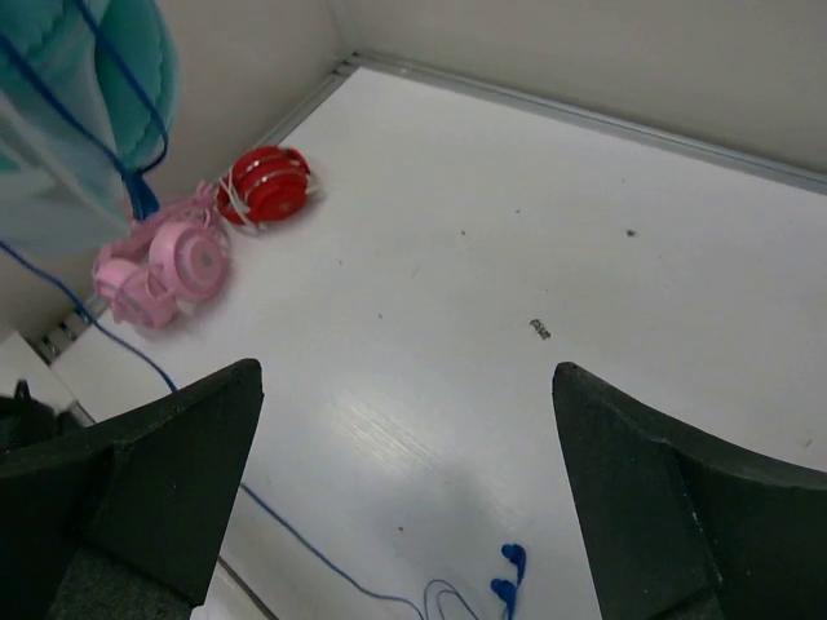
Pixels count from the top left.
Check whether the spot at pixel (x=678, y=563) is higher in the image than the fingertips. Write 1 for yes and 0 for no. 0.
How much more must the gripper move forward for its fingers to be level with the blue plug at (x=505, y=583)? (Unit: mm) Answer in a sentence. Depth-wise, along the approach, the blue plug at (x=505, y=583) lies in front of the fingers by 18 millimetres.
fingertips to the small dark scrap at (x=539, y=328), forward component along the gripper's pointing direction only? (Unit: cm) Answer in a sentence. Moving straight along its axis, the tool tip reaches the level of the small dark scrap at (x=539, y=328) after 26.4 centimetres.
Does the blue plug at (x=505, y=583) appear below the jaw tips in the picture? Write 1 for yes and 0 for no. 1.
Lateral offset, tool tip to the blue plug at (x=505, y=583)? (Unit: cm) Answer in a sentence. The arm's lateral step to align the jaws with the blue plug at (x=505, y=583) is 7.7 centimetres to the right.
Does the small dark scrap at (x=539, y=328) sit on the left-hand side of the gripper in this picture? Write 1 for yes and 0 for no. 0
